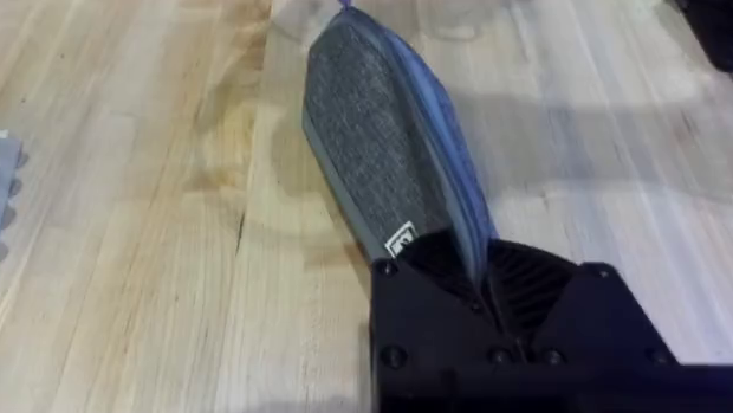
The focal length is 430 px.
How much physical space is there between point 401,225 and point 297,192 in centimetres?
11.9

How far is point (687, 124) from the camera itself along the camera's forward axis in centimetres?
33.7

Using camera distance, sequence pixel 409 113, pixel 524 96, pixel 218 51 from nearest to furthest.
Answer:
1. pixel 409 113
2. pixel 524 96
3. pixel 218 51

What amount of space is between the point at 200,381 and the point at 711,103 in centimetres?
42.7

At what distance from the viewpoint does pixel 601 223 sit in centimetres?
29.5

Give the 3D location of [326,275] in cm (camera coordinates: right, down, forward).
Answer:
(-2.6, 4.4, 27.8)

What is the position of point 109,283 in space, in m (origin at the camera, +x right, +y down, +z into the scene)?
(-0.166, 0.050, 0.276)

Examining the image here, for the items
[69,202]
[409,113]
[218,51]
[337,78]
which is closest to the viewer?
[409,113]

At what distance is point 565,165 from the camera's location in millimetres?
319

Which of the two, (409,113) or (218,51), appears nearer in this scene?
(409,113)

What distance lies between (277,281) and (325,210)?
0.059 m

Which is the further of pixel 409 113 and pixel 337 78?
pixel 337 78

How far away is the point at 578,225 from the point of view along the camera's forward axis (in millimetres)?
294

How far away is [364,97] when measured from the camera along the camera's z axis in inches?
9.18

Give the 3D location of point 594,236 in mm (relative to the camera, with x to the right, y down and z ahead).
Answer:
(153, 20, 290)

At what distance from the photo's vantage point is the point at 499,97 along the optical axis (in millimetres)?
353

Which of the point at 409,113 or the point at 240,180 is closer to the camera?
the point at 409,113

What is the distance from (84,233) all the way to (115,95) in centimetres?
12.9

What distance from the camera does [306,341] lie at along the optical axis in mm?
257

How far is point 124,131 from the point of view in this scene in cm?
33.8

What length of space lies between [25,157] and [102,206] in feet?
0.275

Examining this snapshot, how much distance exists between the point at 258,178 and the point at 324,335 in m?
0.126

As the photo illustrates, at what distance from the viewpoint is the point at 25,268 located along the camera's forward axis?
11.10 inches
